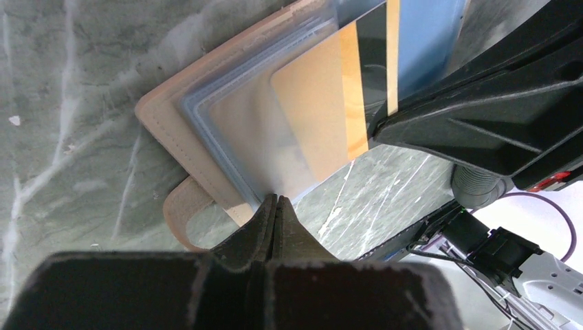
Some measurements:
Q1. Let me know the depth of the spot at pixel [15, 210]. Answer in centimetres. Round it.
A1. Relative to the camera, the spot at pixel [15, 210] sits at a depth of 9 centimetres.

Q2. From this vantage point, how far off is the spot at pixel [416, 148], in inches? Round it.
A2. In camera coordinates, the spot at pixel [416, 148] has a depth of 6 inches.

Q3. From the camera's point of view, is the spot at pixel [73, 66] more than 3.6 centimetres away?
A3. Yes

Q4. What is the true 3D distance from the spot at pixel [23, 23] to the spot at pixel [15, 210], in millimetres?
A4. Measured point to point, the spot at pixel [23, 23] and the spot at pixel [15, 210] are 57 millimetres apart.

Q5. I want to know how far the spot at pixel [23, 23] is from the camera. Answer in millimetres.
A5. From the viewpoint of this photo, the spot at pixel [23, 23] is 65 millimetres away.

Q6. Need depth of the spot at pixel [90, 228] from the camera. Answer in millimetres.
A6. The z-distance from the camera to the spot at pixel [90, 228] is 109 millimetres.

